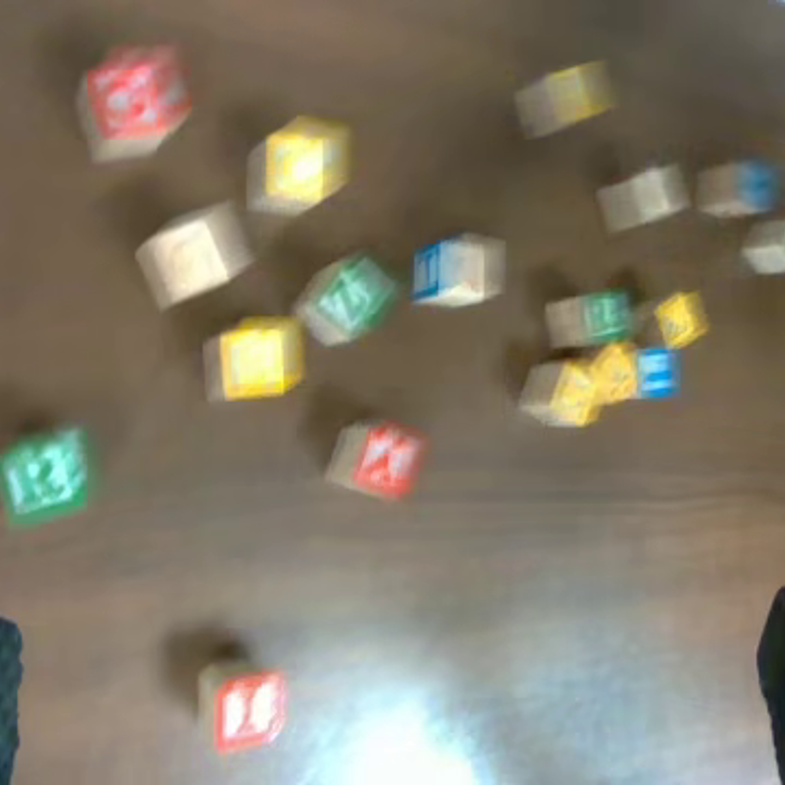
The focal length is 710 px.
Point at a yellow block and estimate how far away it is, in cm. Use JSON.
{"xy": [262, 347], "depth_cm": 33.9}
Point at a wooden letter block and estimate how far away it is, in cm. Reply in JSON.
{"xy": [195, 254], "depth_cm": 32.4}
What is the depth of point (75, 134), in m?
0.33
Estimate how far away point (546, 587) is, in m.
0.46
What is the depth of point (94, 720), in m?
0.33
